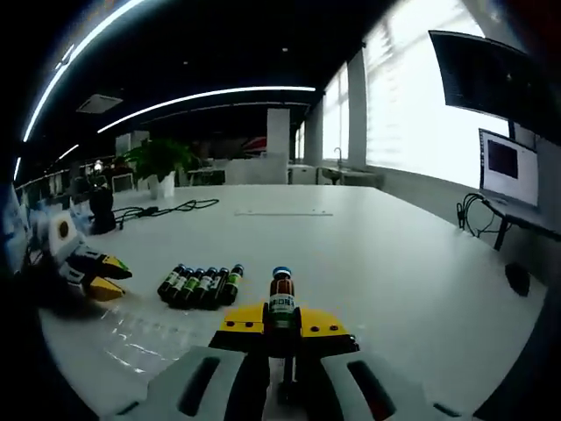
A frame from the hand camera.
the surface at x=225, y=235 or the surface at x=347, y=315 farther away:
surface at x=225, y=235
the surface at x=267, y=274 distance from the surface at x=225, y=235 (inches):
7.1
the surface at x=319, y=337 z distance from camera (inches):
2.8
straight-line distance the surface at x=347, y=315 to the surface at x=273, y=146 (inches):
227.2
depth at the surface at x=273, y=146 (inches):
214.8
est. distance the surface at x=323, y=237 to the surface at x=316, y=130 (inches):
191.8
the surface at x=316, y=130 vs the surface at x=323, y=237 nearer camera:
surface at x=323, y=237
